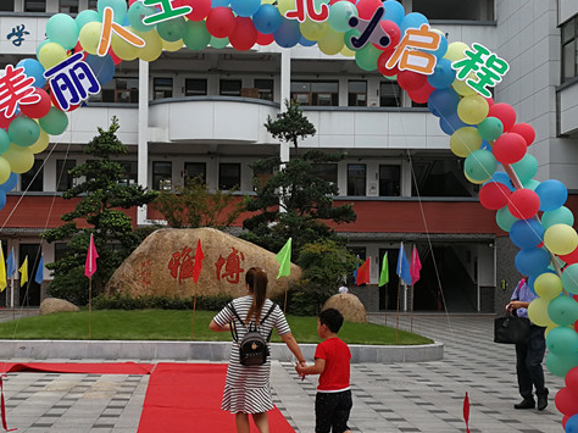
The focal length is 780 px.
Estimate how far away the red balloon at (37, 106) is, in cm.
727.3
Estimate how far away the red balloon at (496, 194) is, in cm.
746.5
